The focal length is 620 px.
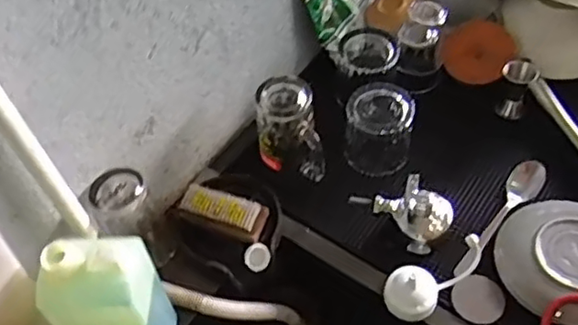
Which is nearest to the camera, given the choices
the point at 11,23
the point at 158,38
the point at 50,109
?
the point at 11,23

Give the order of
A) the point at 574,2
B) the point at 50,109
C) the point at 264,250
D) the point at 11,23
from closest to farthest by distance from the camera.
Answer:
the point at 11,23 < the point at 50,109 < the point at 264,250 < the point at 574,2

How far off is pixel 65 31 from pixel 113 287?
229 millimetres

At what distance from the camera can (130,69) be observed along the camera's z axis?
2.081 feet

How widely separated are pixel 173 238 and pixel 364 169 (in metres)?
0.269

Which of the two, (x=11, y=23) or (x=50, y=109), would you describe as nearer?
(x=11, y=23)

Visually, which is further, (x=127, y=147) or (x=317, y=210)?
(x=317, y=210)

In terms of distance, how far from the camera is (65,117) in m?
0.586

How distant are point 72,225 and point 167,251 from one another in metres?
0.131

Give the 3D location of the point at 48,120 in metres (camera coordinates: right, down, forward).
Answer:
(-0.222, -0.039, 0.568)

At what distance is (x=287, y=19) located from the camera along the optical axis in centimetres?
85.1

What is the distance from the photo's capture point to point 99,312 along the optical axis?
0.545m

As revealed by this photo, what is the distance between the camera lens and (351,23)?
3.038ft

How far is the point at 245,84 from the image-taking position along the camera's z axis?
0.830 metres

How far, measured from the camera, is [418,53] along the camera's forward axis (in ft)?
2.868

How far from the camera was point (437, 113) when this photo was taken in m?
0.896

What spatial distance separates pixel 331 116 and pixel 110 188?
362 mm

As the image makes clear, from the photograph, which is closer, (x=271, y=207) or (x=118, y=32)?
(x=118, y=32)

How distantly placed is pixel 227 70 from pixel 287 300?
1.074 feet

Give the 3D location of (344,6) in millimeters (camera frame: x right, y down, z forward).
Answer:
(85, -238, 942)

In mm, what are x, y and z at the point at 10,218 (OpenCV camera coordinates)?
(-266, 53, 587)

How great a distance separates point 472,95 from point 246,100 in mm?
323

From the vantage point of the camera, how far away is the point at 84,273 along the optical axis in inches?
20.92
